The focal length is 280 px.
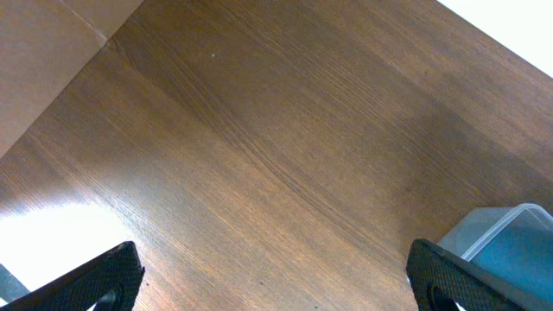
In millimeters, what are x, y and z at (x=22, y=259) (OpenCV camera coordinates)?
(-411, 167, 449)

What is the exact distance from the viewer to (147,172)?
0.460 metres

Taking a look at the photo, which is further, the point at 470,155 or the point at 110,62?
the point at 110,62

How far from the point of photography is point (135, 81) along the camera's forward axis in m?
0.480

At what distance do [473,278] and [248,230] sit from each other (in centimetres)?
40.0

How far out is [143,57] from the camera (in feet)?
1.591

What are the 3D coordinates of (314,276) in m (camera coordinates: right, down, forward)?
(0.057, 0.187, 0.434)

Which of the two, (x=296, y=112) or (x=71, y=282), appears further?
(x=296, y=112)

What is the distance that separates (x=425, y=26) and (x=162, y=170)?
50.9 centimetres

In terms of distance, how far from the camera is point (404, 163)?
17.77 inches

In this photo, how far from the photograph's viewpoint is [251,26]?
488mm

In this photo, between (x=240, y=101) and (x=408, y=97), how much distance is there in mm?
280

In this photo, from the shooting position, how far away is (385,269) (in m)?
0.432

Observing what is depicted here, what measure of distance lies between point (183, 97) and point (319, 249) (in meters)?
0.334

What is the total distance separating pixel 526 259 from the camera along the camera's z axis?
42.7 cm

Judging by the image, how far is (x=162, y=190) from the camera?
1.496 feet

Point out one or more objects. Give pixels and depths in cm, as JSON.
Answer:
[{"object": "container", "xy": [510, 238], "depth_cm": 42.7}]

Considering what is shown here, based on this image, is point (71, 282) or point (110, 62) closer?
point (71, 282)
